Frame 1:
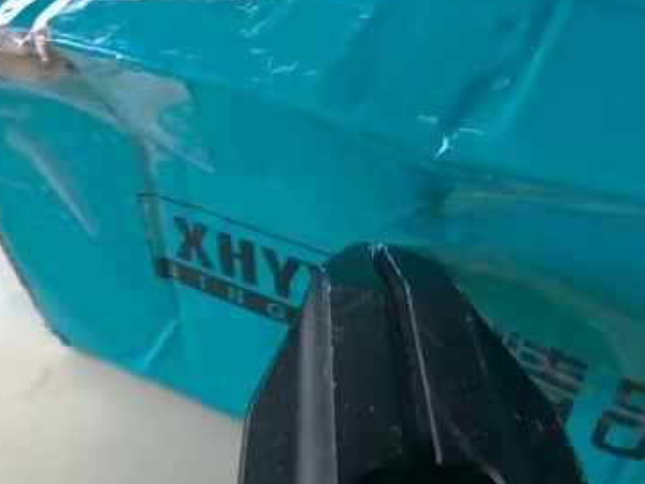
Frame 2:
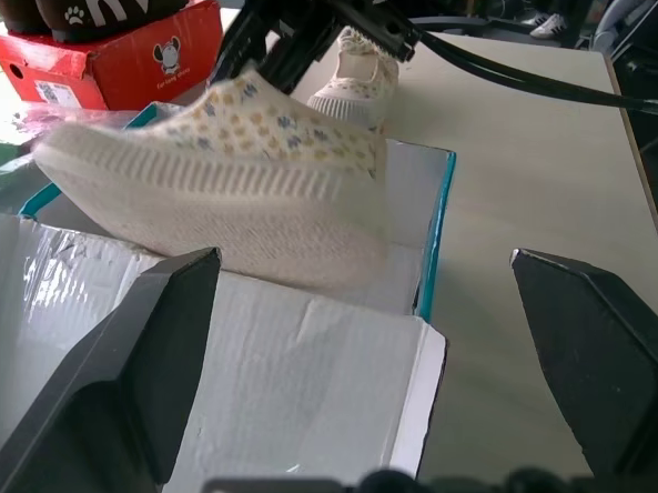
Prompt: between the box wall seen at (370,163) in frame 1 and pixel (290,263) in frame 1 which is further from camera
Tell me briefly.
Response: Farther: pixel (290,263) in frame 1

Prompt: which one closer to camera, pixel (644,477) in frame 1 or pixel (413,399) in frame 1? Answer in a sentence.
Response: The nearer one is pixel (413,399) in frame 1.

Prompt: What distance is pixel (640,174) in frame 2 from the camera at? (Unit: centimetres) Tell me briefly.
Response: Maybe 40.0 cm.

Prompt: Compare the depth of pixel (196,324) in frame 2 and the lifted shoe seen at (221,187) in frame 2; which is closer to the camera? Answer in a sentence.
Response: It's pixel (196,324) in frame 2.

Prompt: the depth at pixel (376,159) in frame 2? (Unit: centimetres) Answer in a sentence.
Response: The camera is 17.5 cm from pixel (376,159) in frame 2.

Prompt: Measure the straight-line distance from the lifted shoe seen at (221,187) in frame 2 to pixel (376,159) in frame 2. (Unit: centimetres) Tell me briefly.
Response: Around 6.2 cm.

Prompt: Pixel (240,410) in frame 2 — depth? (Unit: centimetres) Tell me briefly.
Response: Roughly 17.4 cm.

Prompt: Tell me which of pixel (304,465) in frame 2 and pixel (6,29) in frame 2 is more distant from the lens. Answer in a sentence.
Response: That would be pixel (6,29) in frame 2.

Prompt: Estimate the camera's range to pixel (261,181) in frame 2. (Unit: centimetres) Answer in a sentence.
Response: I'd estimate 16.1 cm.

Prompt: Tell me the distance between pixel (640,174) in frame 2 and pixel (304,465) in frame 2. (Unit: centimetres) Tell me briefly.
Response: Somewhere around 40.8 cm.

